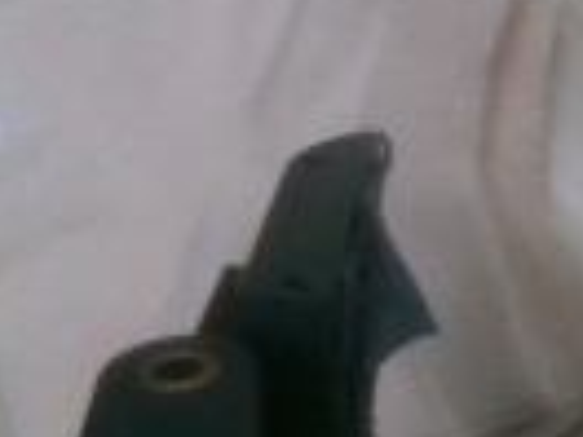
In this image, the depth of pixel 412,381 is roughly 0.13 m.
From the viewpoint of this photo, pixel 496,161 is 0.14 m away.
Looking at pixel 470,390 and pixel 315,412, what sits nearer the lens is pixel 315,412.
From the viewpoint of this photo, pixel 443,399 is 0.13 m away.
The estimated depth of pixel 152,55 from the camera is 0.16 m.
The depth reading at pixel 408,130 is 0.14 m.
